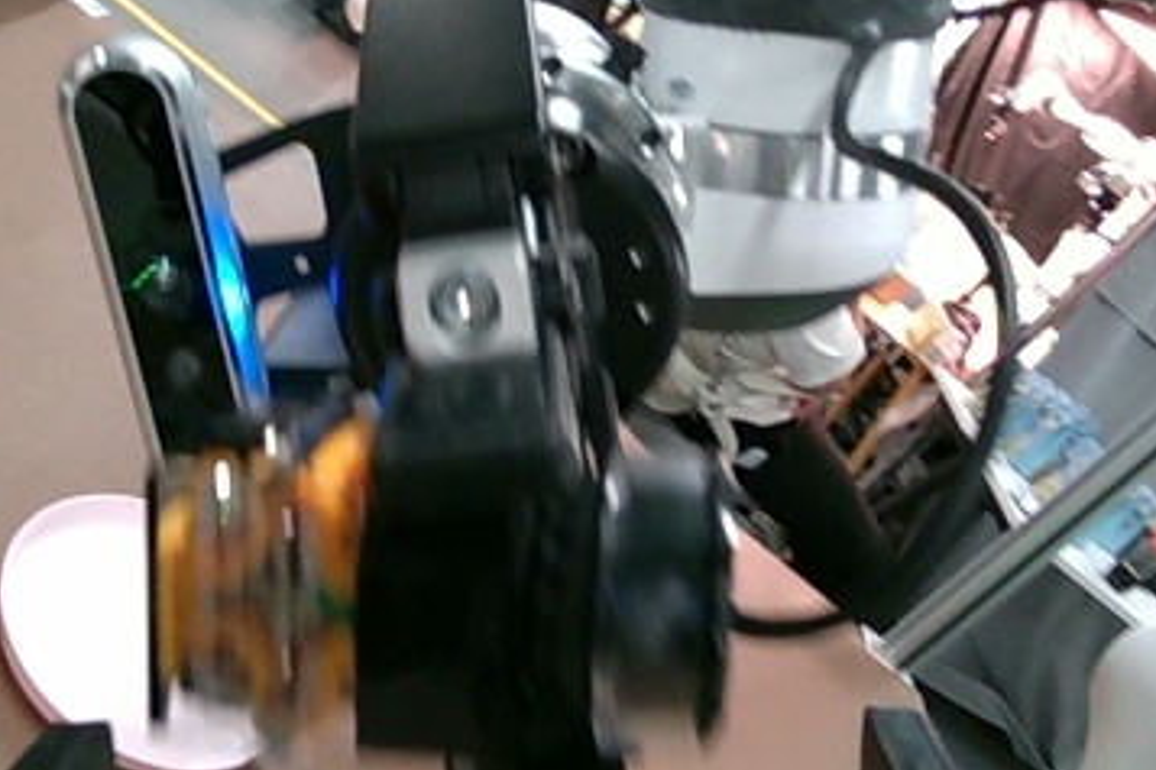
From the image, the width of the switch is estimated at 4 cm.
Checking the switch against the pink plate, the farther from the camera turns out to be the pink plate.
